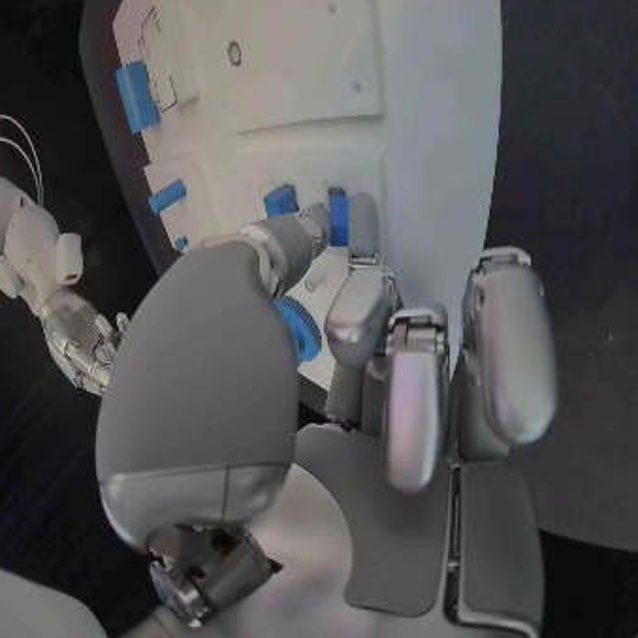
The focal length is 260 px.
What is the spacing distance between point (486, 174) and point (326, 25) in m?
0.088

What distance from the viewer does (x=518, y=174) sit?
0.264 feet

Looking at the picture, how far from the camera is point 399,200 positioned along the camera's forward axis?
118 millimetres

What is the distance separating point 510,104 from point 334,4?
81mm

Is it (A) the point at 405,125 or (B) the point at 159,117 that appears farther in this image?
(B) the point at 159,117

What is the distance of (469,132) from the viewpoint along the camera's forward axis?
0.082m

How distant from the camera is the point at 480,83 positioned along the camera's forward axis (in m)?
0.068

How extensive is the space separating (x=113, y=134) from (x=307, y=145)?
0.480m

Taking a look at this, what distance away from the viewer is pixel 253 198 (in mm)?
177

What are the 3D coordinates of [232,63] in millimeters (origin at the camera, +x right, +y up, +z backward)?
(-54, 124, -117)

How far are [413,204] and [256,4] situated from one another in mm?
120

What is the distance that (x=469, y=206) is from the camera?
100 millimetres

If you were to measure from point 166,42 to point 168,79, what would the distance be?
0.080 ft

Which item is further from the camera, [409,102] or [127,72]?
[127,72]

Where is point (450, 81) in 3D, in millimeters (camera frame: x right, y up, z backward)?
(53, 73, -74)

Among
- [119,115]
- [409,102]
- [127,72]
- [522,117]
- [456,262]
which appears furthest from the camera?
[119,115]

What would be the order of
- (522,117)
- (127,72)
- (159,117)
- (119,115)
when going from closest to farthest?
(522,117), (127,72), (159,117), (119,115)

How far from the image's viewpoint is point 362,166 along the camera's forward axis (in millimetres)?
114

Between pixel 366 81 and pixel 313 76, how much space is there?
0.092 ft

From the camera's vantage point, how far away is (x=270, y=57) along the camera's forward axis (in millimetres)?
103

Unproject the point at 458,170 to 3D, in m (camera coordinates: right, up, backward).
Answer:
(0.062, 0.051, -0.094)

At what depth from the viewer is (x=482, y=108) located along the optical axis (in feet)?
0.240

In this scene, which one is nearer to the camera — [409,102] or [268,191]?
[409,102]
